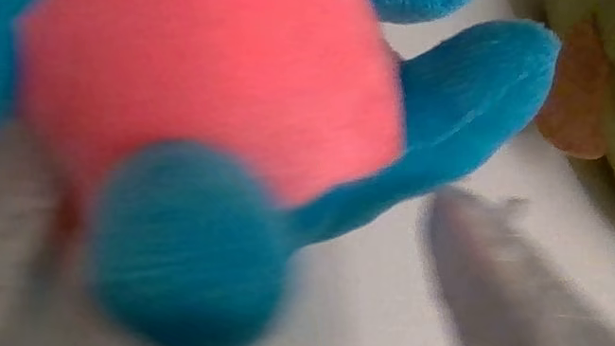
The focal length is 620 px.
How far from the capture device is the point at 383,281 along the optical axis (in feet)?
0.71

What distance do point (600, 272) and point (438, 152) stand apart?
16.7 cm

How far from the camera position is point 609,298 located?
27.2 cm

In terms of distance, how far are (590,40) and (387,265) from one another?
13.3cm

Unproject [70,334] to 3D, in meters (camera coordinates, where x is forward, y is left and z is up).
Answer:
(0.153, 0.062, -0.042)

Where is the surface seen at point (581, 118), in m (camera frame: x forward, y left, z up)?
(0.266, -0.105, 0.020)

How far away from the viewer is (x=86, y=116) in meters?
0.11

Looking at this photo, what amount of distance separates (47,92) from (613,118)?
229 millimetres

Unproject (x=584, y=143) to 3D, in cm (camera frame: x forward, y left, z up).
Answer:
(26.6, -10.6, 1.1)

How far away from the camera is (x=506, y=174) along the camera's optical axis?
0.27 meters

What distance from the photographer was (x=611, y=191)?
302 millimetres

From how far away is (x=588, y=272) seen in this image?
0.27 metres

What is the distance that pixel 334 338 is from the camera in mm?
195

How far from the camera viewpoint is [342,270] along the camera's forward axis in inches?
8.25

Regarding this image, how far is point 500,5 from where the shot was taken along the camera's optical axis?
318 mm
